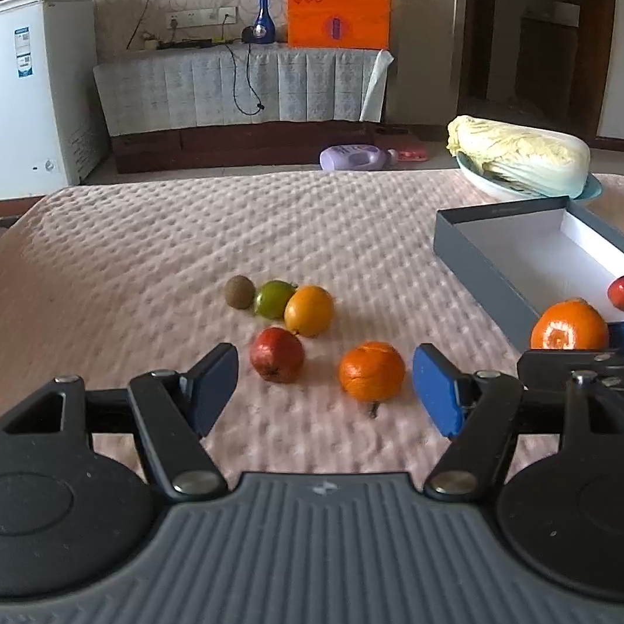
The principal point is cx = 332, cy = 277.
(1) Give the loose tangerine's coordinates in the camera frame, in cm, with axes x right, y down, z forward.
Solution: [2.6, 6.9, 24.5]
